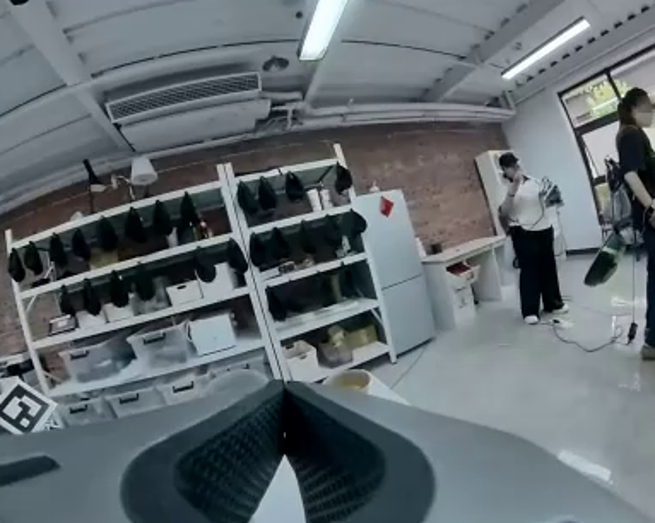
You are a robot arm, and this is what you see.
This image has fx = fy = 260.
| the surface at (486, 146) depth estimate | 172.8in |
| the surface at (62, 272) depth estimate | 64.6in |
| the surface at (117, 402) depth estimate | 62.2in |
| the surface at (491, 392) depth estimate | 69.0in |
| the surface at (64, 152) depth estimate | 74.3in |
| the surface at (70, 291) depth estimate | 60.3in |
